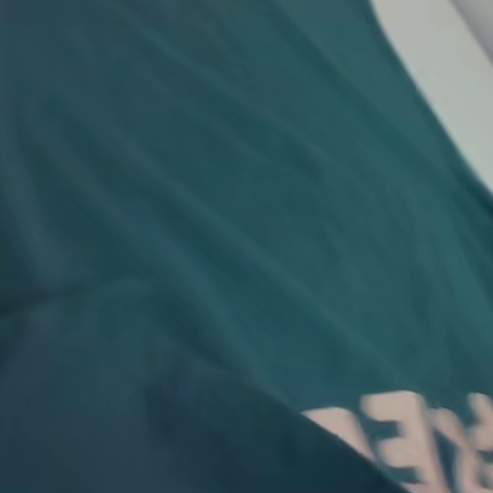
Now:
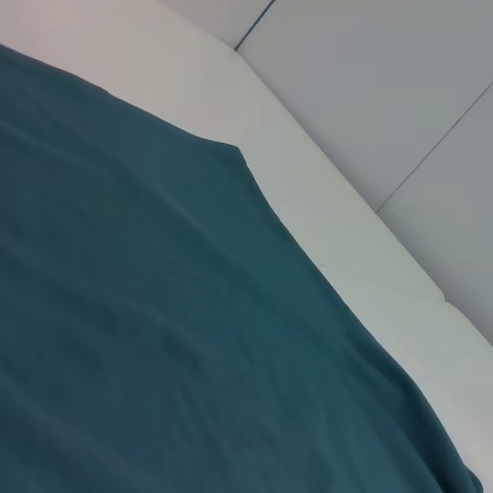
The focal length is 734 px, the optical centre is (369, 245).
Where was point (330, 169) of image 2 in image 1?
[444, 3]
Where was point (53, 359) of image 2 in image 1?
[187, 143]
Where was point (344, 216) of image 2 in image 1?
[455, 53]
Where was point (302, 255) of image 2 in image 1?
[412, 85]
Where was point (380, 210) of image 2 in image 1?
[491, 52]
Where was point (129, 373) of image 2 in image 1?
[252, 167]
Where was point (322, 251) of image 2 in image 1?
[430, 84]
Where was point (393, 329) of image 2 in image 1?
out of view
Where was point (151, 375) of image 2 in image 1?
[271, 172]
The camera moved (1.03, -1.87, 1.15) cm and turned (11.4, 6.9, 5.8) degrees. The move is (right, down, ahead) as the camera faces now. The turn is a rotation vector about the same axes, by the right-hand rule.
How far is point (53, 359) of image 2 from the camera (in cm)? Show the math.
In image 1: (187, 143)
Lens distortion: small
With the camera's turn undone = (187, 143) rotated by (-11.4, -6.9, -5.8) degrees = (89, 313)
Disparity in y = 313 - 359 = -46 px
Pixels from centre = 313 - 245 = 68 px
Depth = (focal length × move down - pixels from centre × move ahead) / disparity = (734 × (-1.87) - 68 × 1.15) / (-46) = (-1372.58 - 78.2) / (-46) = -1450.78 / (-46) = 31.5 cm
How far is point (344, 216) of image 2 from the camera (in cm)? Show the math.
In image 1: (455, 53)
Lens distortion: small
With the camera's turn undone = (455, 53) rotated by (-11.4, -6.9, -5.8) degrees = (353, 201)
Disparity in y = 201 - 216 = -15 px
Pixels from centre = 201 - 245 = -44 px
Depth = (focal length × move down - pixels from centre × move ahead) / disparity = (734 × (-1.87) - (-44) × 1.15) / (-15) = (-1372.58 - (-50.6)) / (-15) = -1321.98 / (-15) = 88.1 cm
